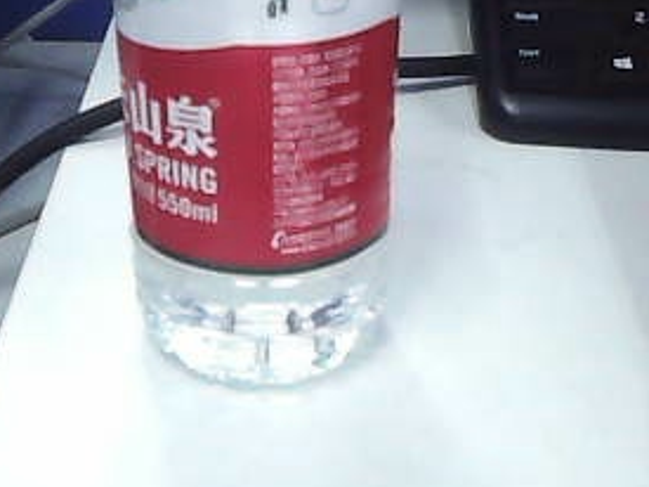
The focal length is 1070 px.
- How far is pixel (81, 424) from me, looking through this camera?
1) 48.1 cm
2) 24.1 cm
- 2
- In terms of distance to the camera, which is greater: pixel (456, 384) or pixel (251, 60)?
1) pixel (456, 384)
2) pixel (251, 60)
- 1
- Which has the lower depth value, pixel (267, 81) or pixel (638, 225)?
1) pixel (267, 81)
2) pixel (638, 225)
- 1
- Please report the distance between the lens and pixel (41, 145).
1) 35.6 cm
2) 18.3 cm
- 1
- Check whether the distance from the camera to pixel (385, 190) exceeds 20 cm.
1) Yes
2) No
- 1
